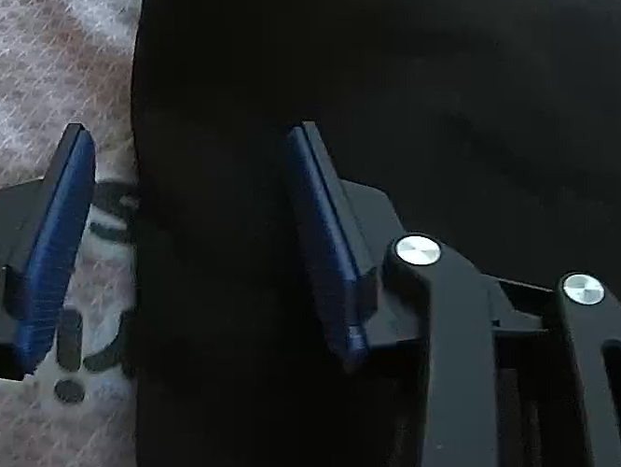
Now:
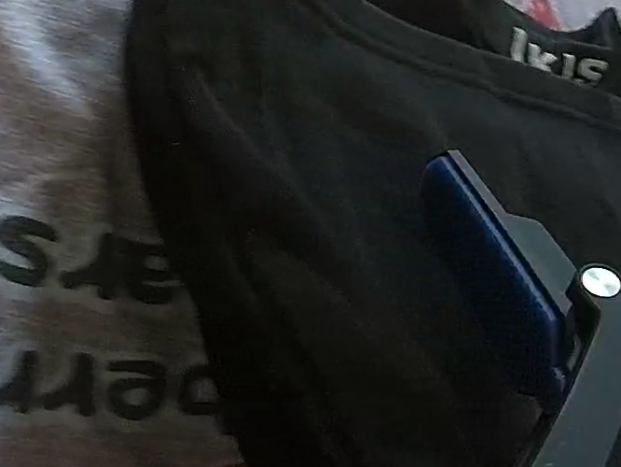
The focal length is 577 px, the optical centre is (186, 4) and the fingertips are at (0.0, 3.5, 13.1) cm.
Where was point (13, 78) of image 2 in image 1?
[93, 58]
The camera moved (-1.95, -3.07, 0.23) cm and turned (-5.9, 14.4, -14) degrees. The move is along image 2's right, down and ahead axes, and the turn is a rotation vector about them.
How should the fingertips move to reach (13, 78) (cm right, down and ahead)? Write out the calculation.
Match in image 1: (93, 58)
Lens distortion: small
Corrected for the turn = (93, 58) rotated by (5.9, -14.4, 14) degrees = (-68, -44)
Parallax in y = -44 - 78 = -122 px
Pixels from centre = -44 - 4 = -48 px
Depth = (focal length * move down - pixels from centre * move ahead) / parallax = (577 * (-3.07) - (-48) * 0.23) / (-122) = (-1771.39 - (-11.04)) / (-122) = -1760.35 / (-122) = 14.4 cm
Right of the camera: about -4.5 cm
Down from the camera: about 1.9 cm
Offset = (right, down, depth) - fingertips = (-4.5, 1.9, 14.4) - (0.0, 3.5, 13.1) = (-4.5, -1.6, 1.3) cm
Is that point where the fingertips would close? no
